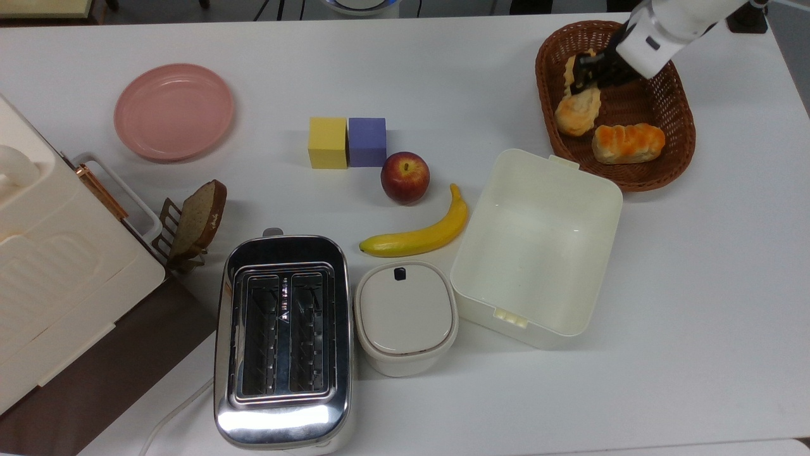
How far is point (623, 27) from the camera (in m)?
0.818
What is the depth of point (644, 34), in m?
0.748
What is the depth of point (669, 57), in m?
0.753
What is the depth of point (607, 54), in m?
0.846
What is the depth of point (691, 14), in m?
0.709
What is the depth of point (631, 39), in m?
0.747
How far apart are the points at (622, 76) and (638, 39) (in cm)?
14.9
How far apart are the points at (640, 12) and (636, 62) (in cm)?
7.2
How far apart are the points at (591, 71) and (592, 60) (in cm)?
4.5
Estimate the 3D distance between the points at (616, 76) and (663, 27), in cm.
15.6
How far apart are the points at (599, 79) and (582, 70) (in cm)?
4.3
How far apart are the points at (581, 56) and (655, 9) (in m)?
0.135
